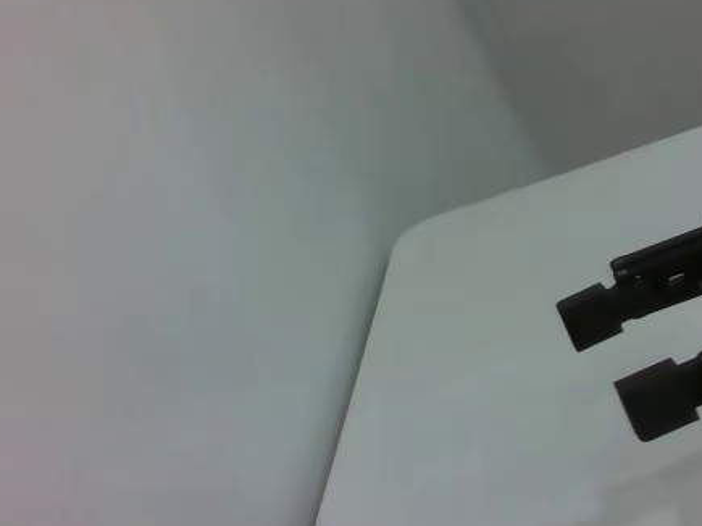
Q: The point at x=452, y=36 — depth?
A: About 77.2 centimetres from the camera.
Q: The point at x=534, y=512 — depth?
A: 38.3 centimetres from the camera.
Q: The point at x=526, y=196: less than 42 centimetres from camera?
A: No
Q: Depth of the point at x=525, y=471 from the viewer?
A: Depth: 40.2 centimetres.
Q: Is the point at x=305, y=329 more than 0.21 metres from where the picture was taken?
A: Yes
